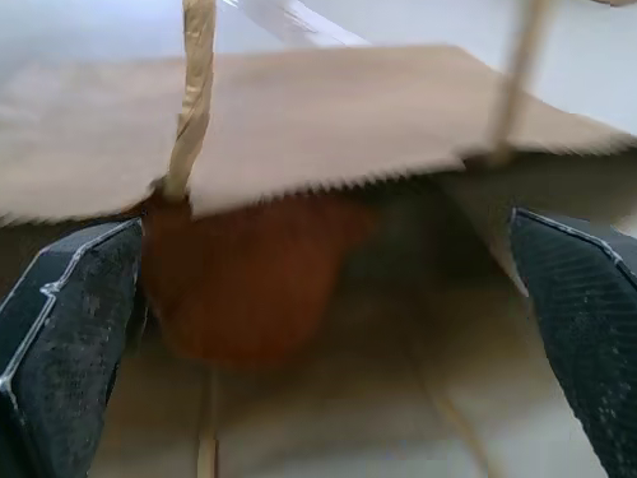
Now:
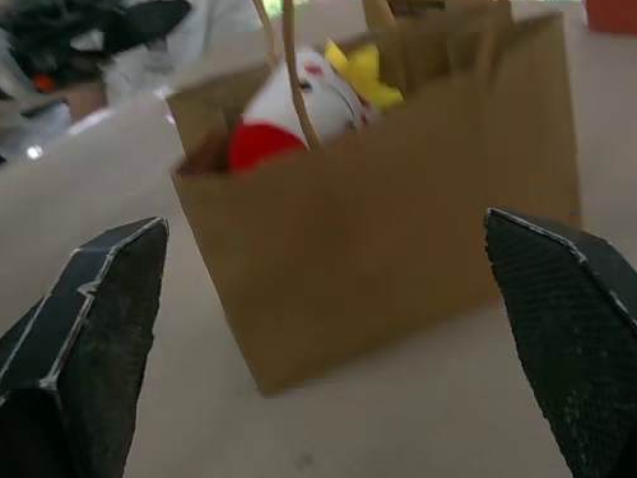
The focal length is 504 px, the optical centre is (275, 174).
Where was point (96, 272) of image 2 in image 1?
on the gripper
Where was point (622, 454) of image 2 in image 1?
on the gripper
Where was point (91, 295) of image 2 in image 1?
on the gripper
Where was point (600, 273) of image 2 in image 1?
on the gripper
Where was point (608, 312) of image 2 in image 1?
on the gripper
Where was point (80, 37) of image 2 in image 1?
out of view
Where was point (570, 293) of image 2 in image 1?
on the gripper
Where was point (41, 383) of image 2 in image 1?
on the gripper
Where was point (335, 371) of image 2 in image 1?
out of view
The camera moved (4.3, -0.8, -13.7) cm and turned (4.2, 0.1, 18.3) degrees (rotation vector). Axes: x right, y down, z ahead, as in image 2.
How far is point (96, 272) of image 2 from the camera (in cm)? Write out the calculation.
Same point in image 1: it moves with the camera, so can't triangulate
Depth ≈ 7.2 cm
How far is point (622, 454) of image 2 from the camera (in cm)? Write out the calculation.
Same point in image 1: it moves with the camera, so can't triangulate
Depth ≈ 6.3 cm
